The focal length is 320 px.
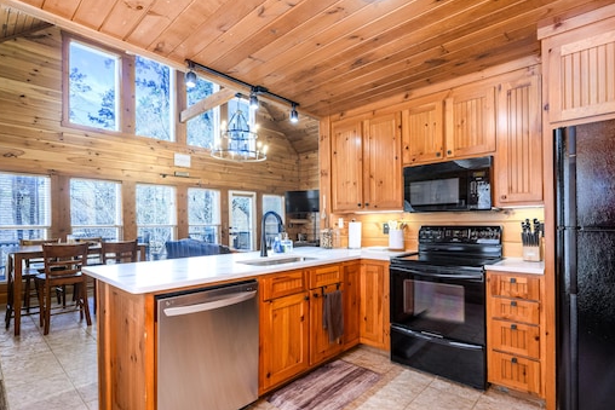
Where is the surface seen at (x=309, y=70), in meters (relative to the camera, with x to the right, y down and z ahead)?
(0.04, -1.13, 2.78)

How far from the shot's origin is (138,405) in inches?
66.7

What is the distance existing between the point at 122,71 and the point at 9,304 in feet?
13.8

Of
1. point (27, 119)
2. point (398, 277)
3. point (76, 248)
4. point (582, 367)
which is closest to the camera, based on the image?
point (582, 367)

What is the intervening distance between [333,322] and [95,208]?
5.02 m

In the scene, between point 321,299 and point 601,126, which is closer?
point 601,126

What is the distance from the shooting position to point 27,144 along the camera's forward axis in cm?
517

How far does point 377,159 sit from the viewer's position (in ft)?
11.0

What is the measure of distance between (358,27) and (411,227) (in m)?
1.96

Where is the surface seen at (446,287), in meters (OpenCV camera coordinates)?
(1.09, 0.65, 2.35)

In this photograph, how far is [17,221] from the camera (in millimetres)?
5139

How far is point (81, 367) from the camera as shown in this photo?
2.84 meters

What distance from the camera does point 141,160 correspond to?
20.2 feet

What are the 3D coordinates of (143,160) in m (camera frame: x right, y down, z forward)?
(-2.96, -0.79, 6.18)

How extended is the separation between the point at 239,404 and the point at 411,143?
2612 millimetres

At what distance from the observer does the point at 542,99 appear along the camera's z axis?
2021mm

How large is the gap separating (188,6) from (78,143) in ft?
15.2

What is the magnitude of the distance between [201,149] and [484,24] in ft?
19.4

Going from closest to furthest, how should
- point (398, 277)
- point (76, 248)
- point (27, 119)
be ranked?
point (398, 277) → point (76, 248) → point (27, 119)

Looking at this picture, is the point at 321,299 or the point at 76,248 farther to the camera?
the point at 76,248

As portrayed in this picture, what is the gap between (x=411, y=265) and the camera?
2531 millimetres

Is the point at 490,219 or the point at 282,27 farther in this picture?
the point at 490,219

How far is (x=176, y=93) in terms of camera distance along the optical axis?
678 centimetres
